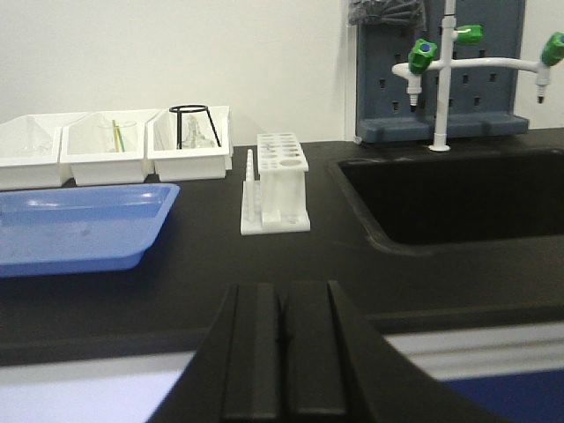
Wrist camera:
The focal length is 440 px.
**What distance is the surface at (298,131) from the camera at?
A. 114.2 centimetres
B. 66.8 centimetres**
A.

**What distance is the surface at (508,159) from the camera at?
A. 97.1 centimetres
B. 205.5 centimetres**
A.

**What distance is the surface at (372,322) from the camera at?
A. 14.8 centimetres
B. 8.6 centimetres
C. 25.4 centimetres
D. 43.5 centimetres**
D.

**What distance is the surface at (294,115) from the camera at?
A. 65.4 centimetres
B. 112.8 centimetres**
B.

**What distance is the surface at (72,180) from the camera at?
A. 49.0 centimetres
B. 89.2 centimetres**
B.

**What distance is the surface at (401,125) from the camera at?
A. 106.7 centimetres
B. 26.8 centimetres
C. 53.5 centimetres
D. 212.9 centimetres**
A.

